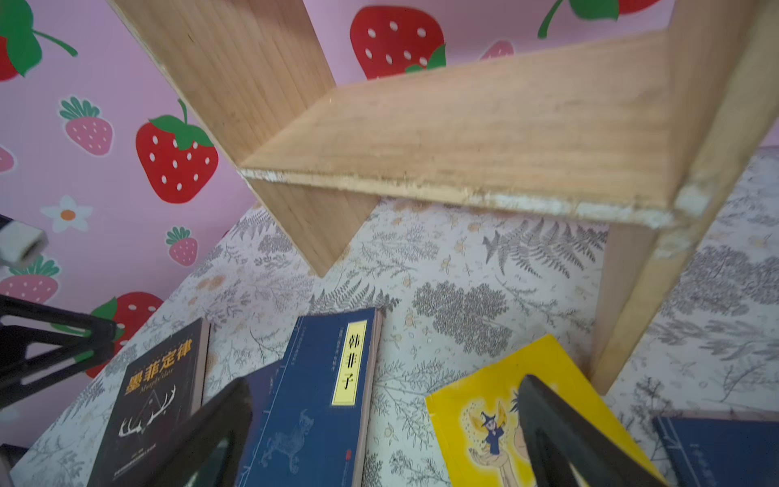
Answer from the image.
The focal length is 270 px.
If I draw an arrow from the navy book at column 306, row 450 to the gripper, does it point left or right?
right
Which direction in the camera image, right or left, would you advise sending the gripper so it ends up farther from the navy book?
right
